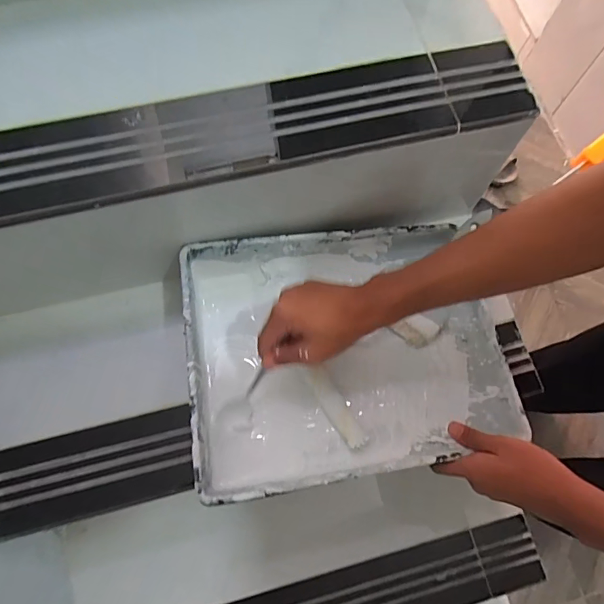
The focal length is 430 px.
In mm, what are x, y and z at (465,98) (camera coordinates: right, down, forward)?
(169, -210, 447)

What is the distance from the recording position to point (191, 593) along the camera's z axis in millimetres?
635

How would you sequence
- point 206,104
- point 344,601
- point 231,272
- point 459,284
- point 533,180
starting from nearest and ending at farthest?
point 459,284, point 206,104, point 231,272, point 344,601, point 533,180

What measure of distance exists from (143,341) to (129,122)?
0.842ft

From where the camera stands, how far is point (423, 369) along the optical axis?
1.686 ft

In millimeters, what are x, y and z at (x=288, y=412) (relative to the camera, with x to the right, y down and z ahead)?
(-15, 128, 504)

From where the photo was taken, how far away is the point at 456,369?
0.518 meters

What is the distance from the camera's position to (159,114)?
419 mm

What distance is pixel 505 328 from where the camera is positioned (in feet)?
1.880

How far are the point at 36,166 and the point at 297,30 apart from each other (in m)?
0.320

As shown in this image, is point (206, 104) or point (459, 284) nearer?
point (459, 284)

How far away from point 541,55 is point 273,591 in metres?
1.722

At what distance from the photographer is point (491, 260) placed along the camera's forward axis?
1.213ft

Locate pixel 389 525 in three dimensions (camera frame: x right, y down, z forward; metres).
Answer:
(0.137, 0.348, 0.675)

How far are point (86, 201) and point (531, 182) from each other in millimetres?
1375

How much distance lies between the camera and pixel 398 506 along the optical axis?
2.263 feet

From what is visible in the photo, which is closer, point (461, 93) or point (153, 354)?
point (461, 93)

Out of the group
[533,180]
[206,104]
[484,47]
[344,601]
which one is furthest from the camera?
[533,180]

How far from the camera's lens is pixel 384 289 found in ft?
1.307

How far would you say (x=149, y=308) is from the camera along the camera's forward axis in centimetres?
55.2

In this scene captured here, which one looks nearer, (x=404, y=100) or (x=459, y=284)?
(x=459, y=284)

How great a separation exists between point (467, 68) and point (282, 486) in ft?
1.541

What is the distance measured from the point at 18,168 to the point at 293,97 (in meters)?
0.265
